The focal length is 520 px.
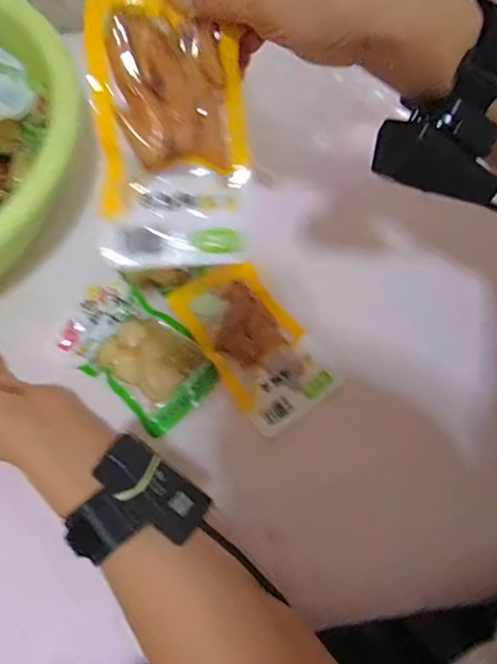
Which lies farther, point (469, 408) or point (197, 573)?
point (469, 408)

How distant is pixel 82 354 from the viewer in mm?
413

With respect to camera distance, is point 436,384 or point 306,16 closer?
point 306,16

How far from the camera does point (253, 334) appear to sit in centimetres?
42.3

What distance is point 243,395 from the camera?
1.316 ft

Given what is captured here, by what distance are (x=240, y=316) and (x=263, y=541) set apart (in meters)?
0.171

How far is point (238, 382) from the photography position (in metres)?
0.404

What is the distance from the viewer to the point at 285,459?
38.9 cm

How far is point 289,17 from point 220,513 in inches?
12.01

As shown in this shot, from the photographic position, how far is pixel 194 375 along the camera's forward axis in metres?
0.402

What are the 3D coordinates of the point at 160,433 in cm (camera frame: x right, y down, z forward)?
(-6.7, 7.7, 39.4)

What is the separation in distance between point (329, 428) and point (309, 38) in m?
0.265

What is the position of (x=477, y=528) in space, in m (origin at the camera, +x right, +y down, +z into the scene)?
(0.167, 0.143, 0.380)

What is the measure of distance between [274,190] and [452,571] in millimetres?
343

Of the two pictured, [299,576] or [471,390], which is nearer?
[299,576]

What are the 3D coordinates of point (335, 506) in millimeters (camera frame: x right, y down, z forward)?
(64, 128, 383)

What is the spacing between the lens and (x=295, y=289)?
1.451 feet

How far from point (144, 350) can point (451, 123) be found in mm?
256

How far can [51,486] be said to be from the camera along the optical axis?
0.328 m

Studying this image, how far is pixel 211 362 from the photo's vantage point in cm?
40.5

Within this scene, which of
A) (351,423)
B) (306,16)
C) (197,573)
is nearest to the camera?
(306,16)

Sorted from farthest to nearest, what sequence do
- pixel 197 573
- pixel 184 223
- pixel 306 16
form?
pixel 197 573
pixel 184 223
pixel 306 16

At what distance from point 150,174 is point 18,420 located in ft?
0.578
